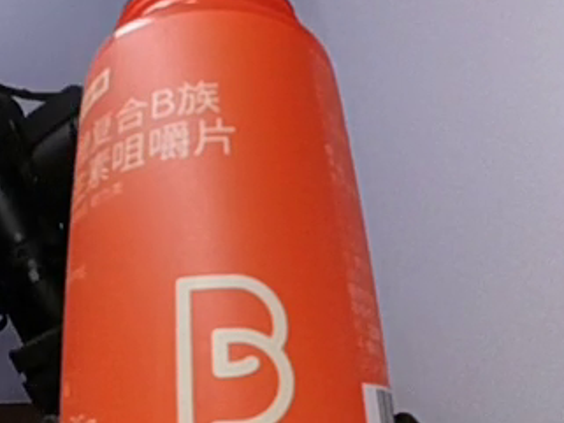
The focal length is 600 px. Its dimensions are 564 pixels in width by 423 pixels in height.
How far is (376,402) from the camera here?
0.263 ft

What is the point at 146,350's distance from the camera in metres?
0.074

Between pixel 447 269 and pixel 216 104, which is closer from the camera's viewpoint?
pixel 216 104

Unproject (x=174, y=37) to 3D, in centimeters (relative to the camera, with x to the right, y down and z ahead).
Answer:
(-1.8, -2.9, 9.6)

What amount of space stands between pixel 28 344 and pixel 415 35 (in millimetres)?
755

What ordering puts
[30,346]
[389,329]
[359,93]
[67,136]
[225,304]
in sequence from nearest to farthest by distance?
[225,304], [30,346], [67,136], [389,329], [359,93]

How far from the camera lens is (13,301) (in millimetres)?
328

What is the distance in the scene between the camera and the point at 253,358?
0.239 ft

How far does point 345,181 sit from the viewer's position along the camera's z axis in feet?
0.322

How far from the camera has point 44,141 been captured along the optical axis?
32.8 cm

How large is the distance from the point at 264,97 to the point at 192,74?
0.012 m

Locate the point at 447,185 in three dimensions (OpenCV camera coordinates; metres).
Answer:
(0.232, -0.033, 0.820)

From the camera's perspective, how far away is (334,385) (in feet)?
0.249

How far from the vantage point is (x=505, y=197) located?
29.60 inches

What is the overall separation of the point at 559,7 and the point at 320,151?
2.476 ft

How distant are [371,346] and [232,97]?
0.142 ft

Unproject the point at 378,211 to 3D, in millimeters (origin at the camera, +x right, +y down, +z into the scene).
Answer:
(147, 1, 903)

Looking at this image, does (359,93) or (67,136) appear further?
(359,93)

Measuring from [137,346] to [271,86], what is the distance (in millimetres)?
46

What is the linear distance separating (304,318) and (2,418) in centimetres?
82.0

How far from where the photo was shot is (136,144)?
0.292ft

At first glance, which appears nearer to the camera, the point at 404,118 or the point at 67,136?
the point at 67,136

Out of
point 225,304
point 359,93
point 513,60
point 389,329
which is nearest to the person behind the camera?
point 225,304
